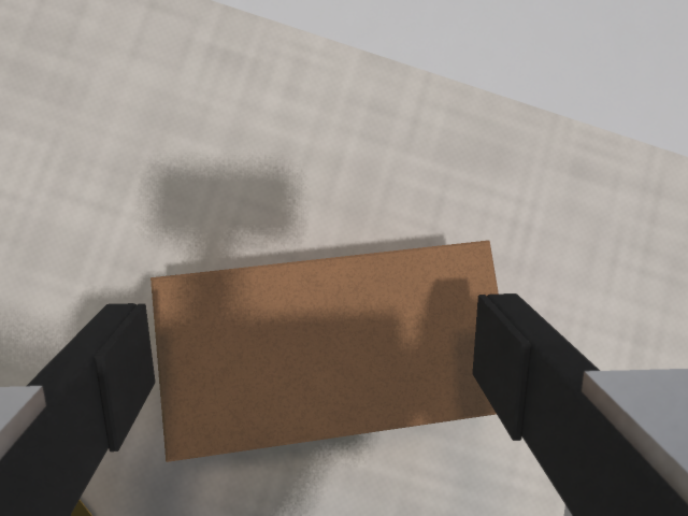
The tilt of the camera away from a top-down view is 11°.
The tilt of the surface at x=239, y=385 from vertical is 90°.
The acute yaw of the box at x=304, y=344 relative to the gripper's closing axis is 5°.
